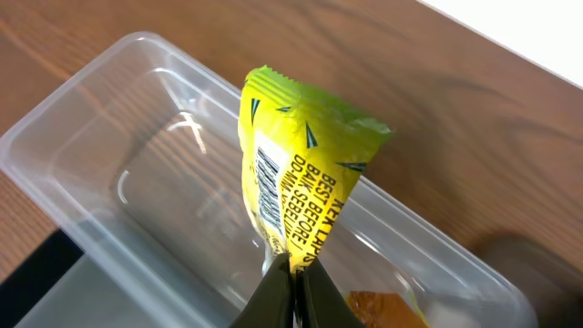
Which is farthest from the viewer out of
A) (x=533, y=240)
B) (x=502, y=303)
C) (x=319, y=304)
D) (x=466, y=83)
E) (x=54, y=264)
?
(x=466, y=83)

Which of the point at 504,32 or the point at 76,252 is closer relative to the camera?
the point at 76,252

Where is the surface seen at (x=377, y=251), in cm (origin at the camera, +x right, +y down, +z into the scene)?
(7.4, 7.7, 26.2)

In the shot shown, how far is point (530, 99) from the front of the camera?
325 mm

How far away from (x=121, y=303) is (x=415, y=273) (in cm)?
24.6

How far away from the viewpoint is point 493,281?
0.17 m

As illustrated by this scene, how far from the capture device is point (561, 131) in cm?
31.2

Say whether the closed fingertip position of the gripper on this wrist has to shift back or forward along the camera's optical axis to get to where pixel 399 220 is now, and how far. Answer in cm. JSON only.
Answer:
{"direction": "forward", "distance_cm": 9.4}

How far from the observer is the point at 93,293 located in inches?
9.65

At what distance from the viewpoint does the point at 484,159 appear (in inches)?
11.78

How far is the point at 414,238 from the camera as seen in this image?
0.639 ft

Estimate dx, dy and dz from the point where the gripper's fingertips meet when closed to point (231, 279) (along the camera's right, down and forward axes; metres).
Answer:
(-0.052, 0.064, 0.156)

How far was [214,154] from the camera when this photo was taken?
0.950 ft

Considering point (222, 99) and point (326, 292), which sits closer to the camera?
point (326, 292)

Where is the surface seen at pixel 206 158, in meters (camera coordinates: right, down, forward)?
(-0.085, -0.006, 0.288)

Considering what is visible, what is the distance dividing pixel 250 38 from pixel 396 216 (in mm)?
264

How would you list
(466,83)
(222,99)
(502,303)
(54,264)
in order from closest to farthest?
(502,303)
(222,99)
(54,264)
(466,83)

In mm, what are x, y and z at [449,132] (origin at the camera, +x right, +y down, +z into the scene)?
(163, -34, 309)

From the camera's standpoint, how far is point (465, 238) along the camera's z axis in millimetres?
272

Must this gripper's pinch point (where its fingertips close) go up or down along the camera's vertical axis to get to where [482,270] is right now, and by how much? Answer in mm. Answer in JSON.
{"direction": "down", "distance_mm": 28}

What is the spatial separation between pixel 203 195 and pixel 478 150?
279 millimetres

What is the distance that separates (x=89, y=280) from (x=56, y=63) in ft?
0.79

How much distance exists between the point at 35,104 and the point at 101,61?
16.6 cm

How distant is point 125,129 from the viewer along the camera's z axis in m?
0.26

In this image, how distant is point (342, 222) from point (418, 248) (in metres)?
0.08

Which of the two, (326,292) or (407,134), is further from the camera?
(407,134)

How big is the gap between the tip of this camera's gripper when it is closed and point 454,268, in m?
0.14
